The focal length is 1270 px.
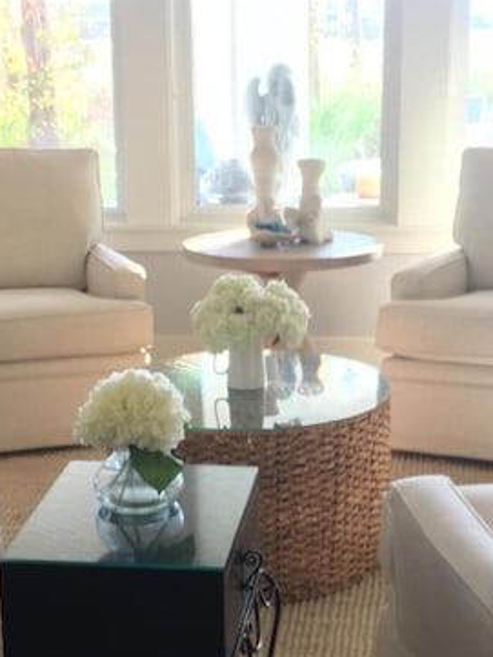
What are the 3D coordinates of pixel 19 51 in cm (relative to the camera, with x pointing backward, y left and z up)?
(-503, 89, 108)

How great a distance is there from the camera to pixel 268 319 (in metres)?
2.96

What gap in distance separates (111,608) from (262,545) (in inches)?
44.4

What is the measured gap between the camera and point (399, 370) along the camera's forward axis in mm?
3995

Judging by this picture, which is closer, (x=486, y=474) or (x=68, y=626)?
(x=68, y=626)

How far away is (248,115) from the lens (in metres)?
4.87

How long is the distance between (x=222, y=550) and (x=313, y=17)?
3345 mm

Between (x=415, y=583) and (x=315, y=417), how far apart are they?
0.85 meters

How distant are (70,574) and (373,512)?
4.60 feet

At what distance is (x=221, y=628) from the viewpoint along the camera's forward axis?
185 cm

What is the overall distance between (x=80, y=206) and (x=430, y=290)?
1.24 m

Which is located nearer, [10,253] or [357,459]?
[357,459]

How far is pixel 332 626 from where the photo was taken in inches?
114

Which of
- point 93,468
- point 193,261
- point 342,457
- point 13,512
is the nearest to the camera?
point 93,468

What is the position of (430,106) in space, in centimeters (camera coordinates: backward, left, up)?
(-481, -69, 83)

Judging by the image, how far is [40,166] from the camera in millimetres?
4428

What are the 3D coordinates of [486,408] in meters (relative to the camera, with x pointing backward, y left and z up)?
(-3.88, -0.74, -0.25)

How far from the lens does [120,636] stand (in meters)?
1.88

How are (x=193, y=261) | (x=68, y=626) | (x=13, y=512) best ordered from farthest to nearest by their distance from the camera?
1. (x=193, y=261)
2. (x=13, y=512)
3. (x=68, y=626)

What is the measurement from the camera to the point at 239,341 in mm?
2967

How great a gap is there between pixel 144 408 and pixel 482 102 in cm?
321

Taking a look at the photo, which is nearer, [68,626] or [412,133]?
[68,626]

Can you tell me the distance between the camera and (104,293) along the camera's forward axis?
421 centimetres
